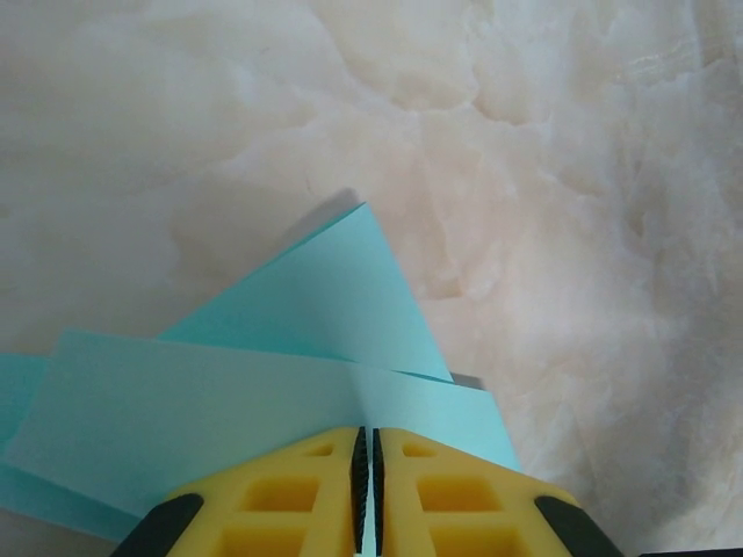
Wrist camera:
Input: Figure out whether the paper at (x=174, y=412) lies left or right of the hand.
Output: Left, I think.
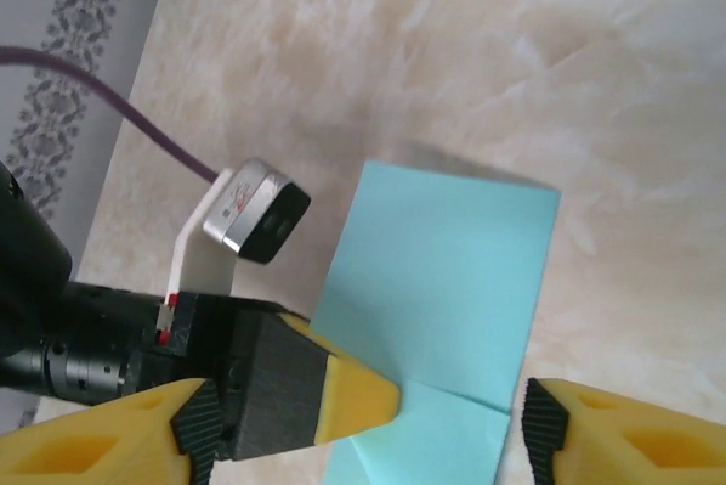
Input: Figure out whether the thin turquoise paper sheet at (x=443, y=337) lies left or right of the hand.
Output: Right, I think.
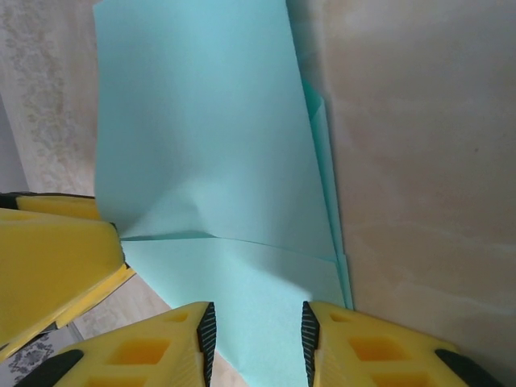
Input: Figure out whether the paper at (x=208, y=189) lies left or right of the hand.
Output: Left, I think.
